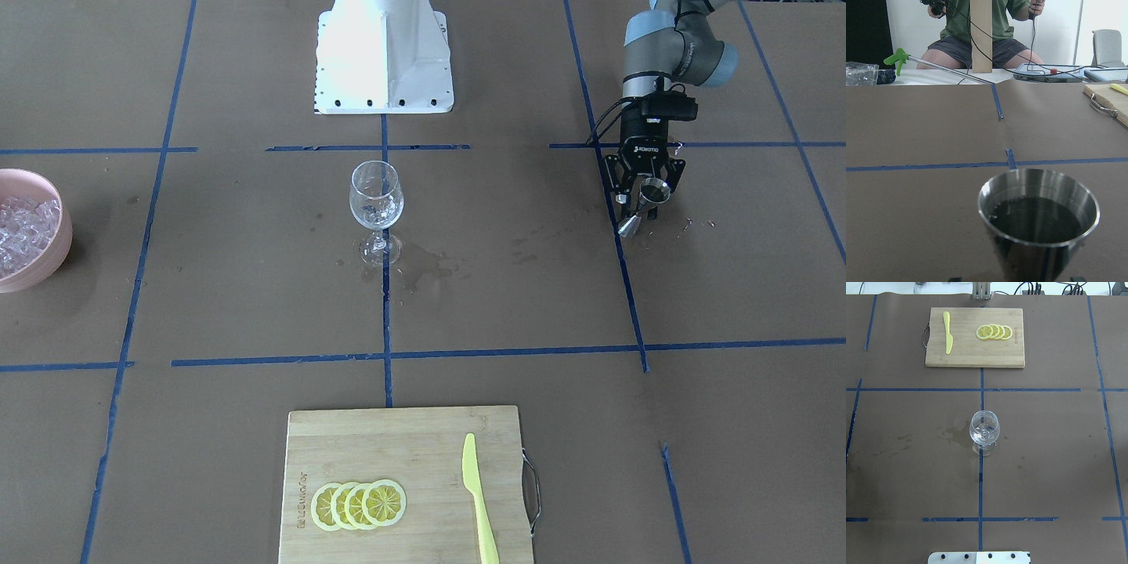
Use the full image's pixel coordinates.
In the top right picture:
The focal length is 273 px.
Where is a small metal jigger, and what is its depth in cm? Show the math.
Location: (1035, 256)
Edges: (991, 241), (1096, 200)
Size in pixels = sqrt((1096 - 991)^2 + (241 - 200)^2) = 113 px
True size ≈ 4.6 cm
Depth = focal length * true size / size in pixels = 273 * 4.6 / 113 = 11.1 cm
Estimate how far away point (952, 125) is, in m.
0.472
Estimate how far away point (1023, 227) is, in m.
0.132
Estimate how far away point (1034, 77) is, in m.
1.151
